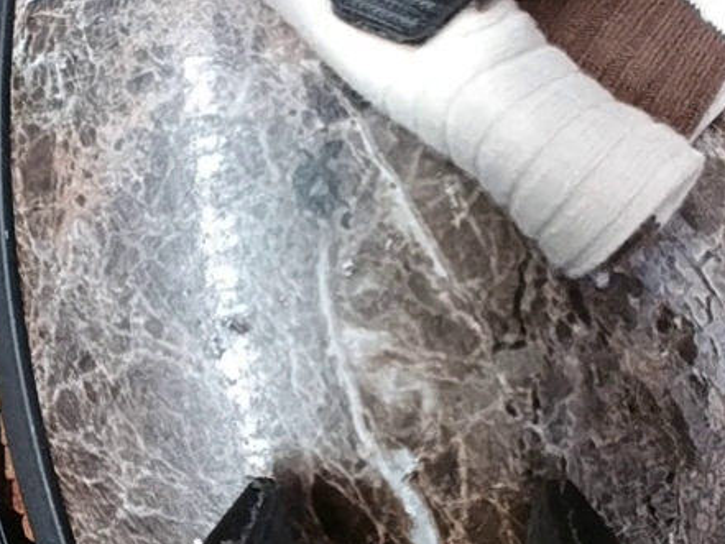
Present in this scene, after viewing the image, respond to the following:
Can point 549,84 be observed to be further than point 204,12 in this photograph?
No

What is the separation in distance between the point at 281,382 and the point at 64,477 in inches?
1.94

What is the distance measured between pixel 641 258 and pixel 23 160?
11.7 centimetres

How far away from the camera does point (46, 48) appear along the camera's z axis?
0.098m

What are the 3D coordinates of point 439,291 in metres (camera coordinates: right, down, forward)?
(0.012, 0.003, 0.090)

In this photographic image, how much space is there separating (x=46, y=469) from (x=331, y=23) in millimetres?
95

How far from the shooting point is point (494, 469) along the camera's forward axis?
0.088 m

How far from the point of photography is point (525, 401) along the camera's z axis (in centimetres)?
8.8

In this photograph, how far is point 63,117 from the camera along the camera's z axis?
0.097m

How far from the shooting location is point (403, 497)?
8.9 cm

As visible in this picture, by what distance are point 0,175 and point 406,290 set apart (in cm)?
8.4

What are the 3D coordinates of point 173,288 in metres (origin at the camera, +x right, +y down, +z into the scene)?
(-0.033, 0.002, 0.093)

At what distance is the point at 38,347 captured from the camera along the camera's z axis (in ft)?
0.313

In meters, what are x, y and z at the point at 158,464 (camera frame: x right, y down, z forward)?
(-0.037, 0.034, 0.092)

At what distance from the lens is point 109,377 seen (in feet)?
0.308

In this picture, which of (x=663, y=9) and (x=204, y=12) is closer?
(x=663, y=9)

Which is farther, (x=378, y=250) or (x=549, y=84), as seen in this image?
(x=378, y=250)

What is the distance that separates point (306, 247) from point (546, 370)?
0.044 m

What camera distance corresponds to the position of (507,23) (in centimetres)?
7.1

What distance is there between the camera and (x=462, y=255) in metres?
0.090

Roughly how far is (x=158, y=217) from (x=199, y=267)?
0.012m
